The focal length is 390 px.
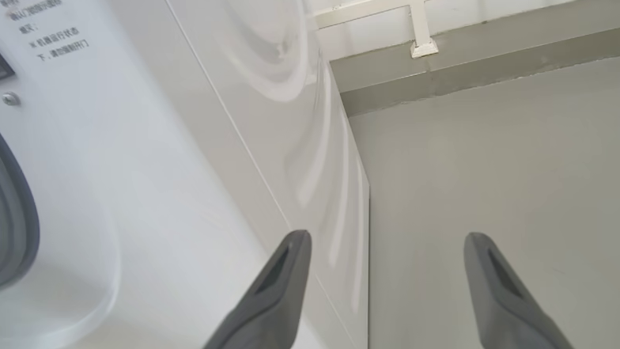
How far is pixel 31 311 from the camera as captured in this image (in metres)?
0.386

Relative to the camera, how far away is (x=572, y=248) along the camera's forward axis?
485mm

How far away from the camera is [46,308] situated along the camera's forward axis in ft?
1.247

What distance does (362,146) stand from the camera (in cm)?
88.2

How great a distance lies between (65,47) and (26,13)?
0.066ft

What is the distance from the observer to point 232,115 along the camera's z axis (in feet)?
0.912

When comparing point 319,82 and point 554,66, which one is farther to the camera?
point 554,66

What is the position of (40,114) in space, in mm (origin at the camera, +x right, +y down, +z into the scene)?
(-157, -35, 252)

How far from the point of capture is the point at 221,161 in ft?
0.838

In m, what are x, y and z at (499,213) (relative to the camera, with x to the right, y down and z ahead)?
(0.303, 0.062, 0.583)

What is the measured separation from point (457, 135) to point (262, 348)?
0.796 metres

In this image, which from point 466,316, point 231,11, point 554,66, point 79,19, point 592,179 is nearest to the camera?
point 79,19

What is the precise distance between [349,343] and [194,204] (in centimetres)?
26.1

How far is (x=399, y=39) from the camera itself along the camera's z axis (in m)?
1.005

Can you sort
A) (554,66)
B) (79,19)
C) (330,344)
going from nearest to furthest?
(79,19), (330,344), (554,66)

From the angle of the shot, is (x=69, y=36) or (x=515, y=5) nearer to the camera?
(x=69, y=36)

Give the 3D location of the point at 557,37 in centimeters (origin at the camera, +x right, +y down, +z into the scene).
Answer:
(57.9, -32.5, 82.9)

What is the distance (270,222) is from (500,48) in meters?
0.827

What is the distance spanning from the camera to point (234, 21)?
309mm

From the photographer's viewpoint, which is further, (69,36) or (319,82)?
(319,82)

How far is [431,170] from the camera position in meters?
0.728

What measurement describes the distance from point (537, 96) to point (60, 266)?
878mm

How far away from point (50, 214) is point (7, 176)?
3.7cm
